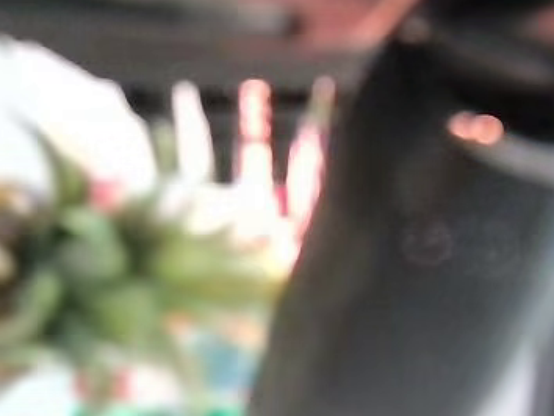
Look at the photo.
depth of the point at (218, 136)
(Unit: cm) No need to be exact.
~13 cm
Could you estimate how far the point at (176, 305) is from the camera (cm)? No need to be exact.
~15 cm
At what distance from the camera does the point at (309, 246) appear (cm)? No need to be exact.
~6 cm
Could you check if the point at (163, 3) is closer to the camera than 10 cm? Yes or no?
Yes
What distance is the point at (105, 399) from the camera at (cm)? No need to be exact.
~16 cm
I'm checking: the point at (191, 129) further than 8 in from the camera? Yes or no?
No
